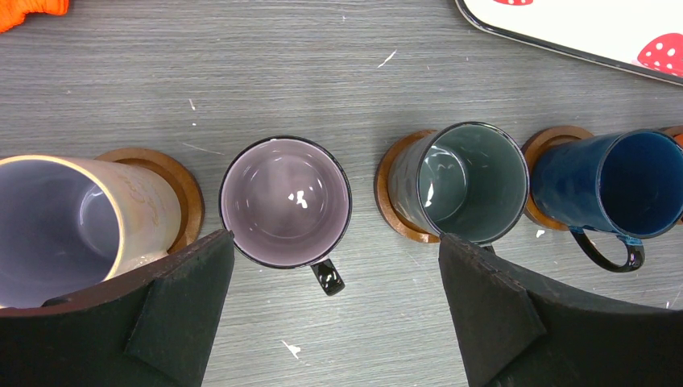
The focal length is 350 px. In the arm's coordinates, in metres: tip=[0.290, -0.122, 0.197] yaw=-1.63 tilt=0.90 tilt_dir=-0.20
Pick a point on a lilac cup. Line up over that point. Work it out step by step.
Lilac cup: at (285, 189)
Going straight down, the gripper lands at: (307, 218)
Error right in the picture ~ -0.020 m
Error up in the picture ~ 0.027 m
Picture right, in the arm's axes = (cos(yaw), sin(yaw)) = (cos(-1.63), sin(-1.63)) = (-0.059, -0.998)
Picture up, in the arm's axes = (-sin(yaw), cos(yaw)) = (0.998, -0.059)
Move = error right * picture right + error up * picture up = -0.020 * (-0.059, -0.998) + 0.027 * (0.998, -0.059) = (0.028, 0.018) m
Goal = tip + move = (0.290, -0.122) + (0.028, 0.018) = (0.318, -0.104) m
Length of the move = sqrt(0.028**2 + 0.018**2) = 0.033 m
Lined up already (within 0.02 m)? 0.033 >= 0.02, so no
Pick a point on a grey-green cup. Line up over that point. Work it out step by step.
Grey-green cup: at (458, 173)
Going straight down, the gripper lands at: (307, 218)
Error right in the picture ~ 0.145 m
Error up in the picture ~ 0.043 m
Picture right, in the arm's axes = (cos(yaw), sin(yaw)) = (cos(-1.63), sin(-1.63)) = (-0.059, -0.998)
Picture up, in the arm's axes = (-sin(yaw), cos(yaw)) = (0.998, -0.059)
Move = error right * picture right + error up * picture up = 0.145 * (-0.059, -0.998) + 0.043 * (0.998, -0.059) = (0.034, -0.147) m
Goal = tip + move = (0.290, -0.122) + (0.034, -0.147) = (0.324, -0.269) m
Length of the move = sqrt(0.034**2 + (-0.147)**2) = 0.151 m
Lined up already (within 0.02 m)? 0.151 >= 0.02, so no
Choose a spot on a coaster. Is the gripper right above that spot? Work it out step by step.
Coaster: at (148, 159)
Going straight down, the gripper lands at: (307, 218)
Error right in the picture ~ -0.135 m
Error up in the picture ~ 0.052 m
Picture right, in the arm's axes = (cos(yaw), sin(yaw)) = (cos(-1.63), sin(-1.63)) = (-0.059, -0.998)
Picture up, in the arm's axes = (-sin(yaw), cos(yaw)) = (0.998, -0.059)
Move = error right * picture right + error up * picture up = -0.135 * (-0.059, -0.998) + 0.052 * (0.998, -0.059) = (0.060, 0.132) m
Goal = tip + move = (0.290, -0.122) + (0.060, 0.132) = (0.350, 0.010) m
Length of the move = sqrt(0.060**2 + 0.132**2) = 0.145 m
Lined up (within 0.02 m)? 0.145 >= 0.02, so no
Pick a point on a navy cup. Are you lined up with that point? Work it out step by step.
Navy cup: at (598, 183)
Going straight down, the gripper lands at: (307, 218)
Error right in the picture ~ 0.224 m
Error up in the picture ~ 0.029 m
Picture right, in the arm's axes = (cos(yaw), sin(yaw)) = (cos(-1.63), sin(-1.63)) = (-0.059, -0.998)
Picture up, in the arm's axes = (-sin(yaw), cos(yaw)) = (0.998, -0.059)
Move = error right * picture right + error up * picture up = 0.224 * (-0.059, -0.998) + 0.029 * (0.998, -0.059) = (0.016, -0.225) m
Goal = tip + move = (0.290, -0.122) + (0.016, -0.225) = (0.306, -0.347) m
Length of the move = sqrt(0.016**2 + (-0.225)**2) = 0.226 m
Lined up (within 0.02 m)? 0.226 >= 0.02, so no
